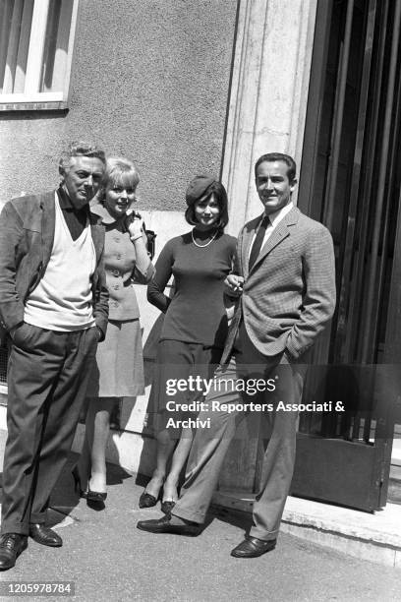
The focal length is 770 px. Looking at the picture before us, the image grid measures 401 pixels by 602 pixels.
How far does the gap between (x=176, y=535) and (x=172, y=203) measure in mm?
2352

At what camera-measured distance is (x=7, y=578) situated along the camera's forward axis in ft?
10.4

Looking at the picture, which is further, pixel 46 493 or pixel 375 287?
pixel 375 287

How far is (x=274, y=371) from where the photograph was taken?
3881 mm

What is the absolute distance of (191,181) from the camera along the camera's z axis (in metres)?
4.80

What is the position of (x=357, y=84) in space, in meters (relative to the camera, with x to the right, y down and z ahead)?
(1.04, -1.44, 5.09)

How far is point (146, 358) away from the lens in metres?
5.23

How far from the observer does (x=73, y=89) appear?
6016mm

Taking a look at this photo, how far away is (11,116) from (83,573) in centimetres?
433

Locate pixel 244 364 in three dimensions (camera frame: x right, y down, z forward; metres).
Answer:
(0.23, 0.33, 3.98)

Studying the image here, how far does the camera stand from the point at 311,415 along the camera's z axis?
15.6 ft

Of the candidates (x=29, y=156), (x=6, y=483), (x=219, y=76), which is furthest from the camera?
(x=29, y=156)

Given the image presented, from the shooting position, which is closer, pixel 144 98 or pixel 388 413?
pixel 388 413

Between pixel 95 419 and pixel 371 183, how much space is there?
86.3 inches

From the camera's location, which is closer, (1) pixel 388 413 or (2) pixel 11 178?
(1) pixel 388 413

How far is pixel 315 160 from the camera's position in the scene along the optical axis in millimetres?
4891

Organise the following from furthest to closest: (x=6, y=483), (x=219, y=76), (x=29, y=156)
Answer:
1. (x=29, y=156)
2. (x=219, y=76)
3. (x=6, y=483)

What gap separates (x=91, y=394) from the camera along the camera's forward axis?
14.7ft

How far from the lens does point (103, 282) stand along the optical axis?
398cm

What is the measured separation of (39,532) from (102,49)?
3.72 metres

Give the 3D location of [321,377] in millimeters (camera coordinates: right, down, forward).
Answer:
(762, 478, 4824)

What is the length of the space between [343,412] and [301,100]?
196 cm

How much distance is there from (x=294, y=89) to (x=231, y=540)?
108 inches
